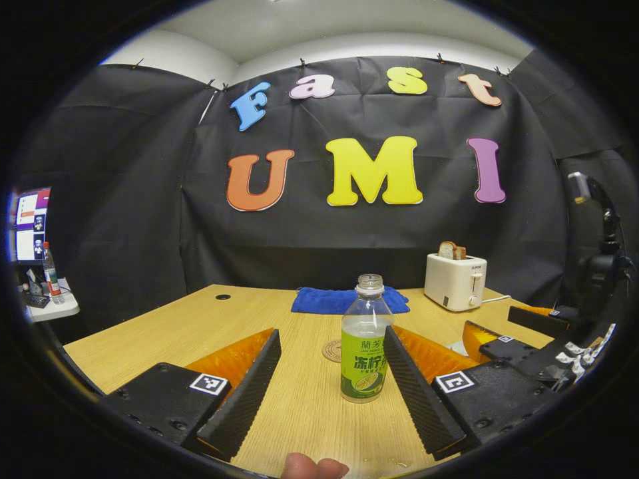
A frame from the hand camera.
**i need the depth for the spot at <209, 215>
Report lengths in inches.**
31.8 in.

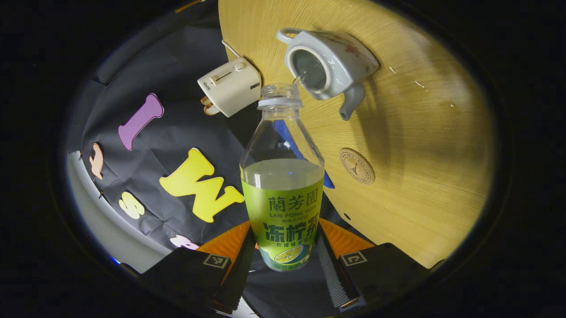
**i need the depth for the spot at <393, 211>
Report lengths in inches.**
9.2 in.

